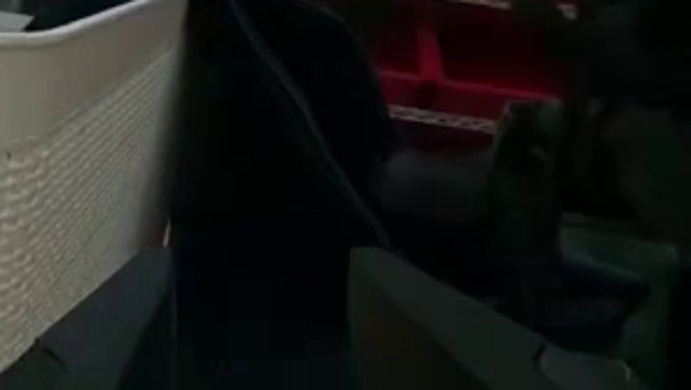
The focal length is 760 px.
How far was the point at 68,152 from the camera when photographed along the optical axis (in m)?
0.21

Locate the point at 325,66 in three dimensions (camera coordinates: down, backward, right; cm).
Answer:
(-5.7, -33.7, -1.0)

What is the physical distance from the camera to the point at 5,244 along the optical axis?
0.610ft

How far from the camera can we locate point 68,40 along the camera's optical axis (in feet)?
0.60

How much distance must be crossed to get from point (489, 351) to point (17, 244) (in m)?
0.15

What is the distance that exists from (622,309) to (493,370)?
246mm

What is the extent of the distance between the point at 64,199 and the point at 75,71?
43mm

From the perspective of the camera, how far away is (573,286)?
298mm

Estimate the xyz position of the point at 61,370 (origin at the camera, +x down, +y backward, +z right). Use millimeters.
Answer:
(16, -66, -26)

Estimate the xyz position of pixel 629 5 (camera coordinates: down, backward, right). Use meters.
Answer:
(-0.062, -0.262, 0.090)

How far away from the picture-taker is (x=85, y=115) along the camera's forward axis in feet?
0.70

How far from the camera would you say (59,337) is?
73 millimetres

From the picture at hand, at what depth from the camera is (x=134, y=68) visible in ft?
0.81

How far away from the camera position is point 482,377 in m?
0.07

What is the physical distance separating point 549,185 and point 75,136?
168 millimetres

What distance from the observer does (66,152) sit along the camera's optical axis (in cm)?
21.0
